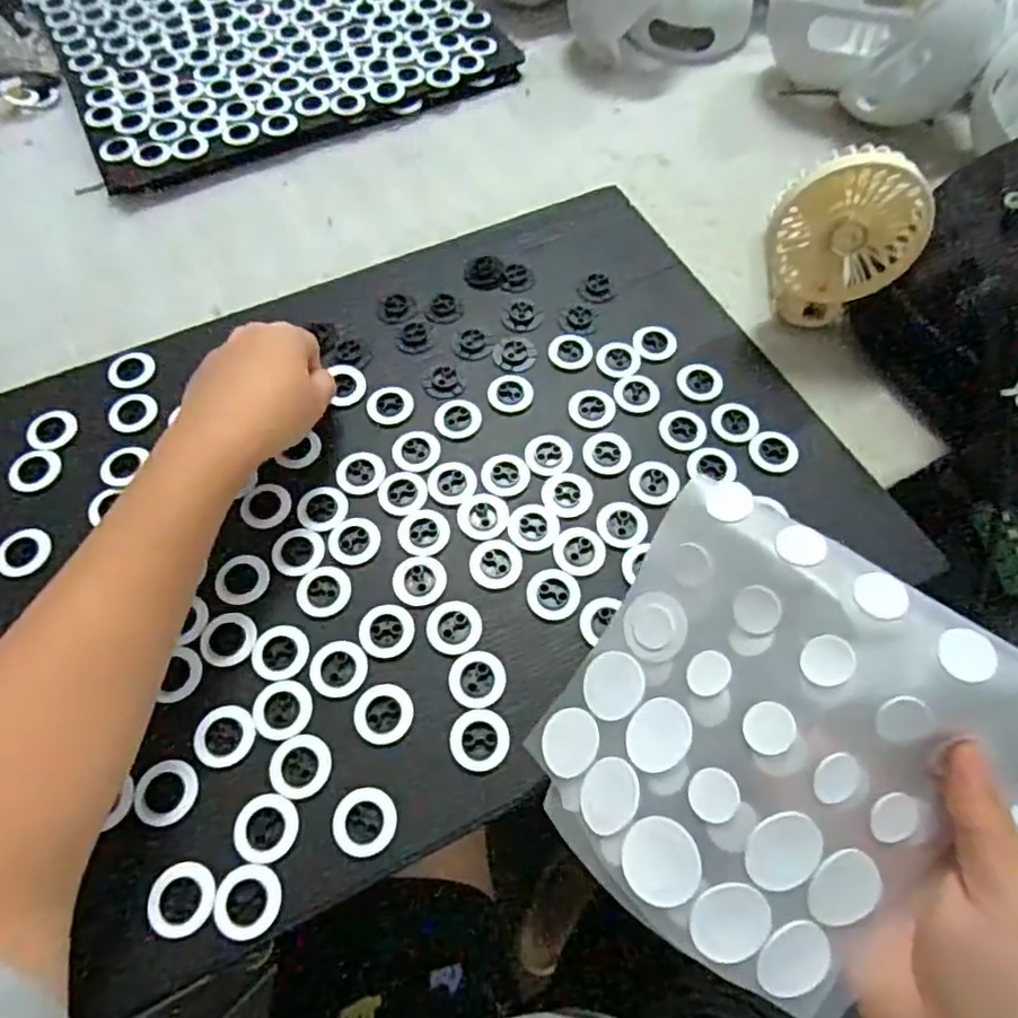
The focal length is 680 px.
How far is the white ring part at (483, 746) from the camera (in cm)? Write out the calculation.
Edges: (479, 709), (479, 774)
True size ≈ 3.1 cm
Apparent size = 774 - 709 = 65 px
Depth = focal length · true size / apparent size = 680 · 3.1 / 65 = 32.4 cm
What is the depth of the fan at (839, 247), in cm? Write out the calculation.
Edges: (768, 297), (929, 184)
True size ≈ 12.0 cm
Apparent size = √((929 - 768)² + (297 - 184)²) = 197 px
Depth = focal length · true size / apparent size = 680 · 12.0 / 197 = 41.4 cm
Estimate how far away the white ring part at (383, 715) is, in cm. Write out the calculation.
Edges: (383, 684), (383, 746)
True size ≈ 3.1 cm
Apparent size = 746 - 684 = 62 px
Depth = focal length · true size / apparent size = 680 · 3.1 / 62 = 34.0 cm
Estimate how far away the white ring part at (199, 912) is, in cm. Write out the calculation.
Edges: (181, 862), (181, 939)
True size ≈ 3.4 cm
Apparent size = 939 - 862 = 77 px
Depth = focal length · true size / apparent size = 680 · 3.4 / 77 = 30.0 cm
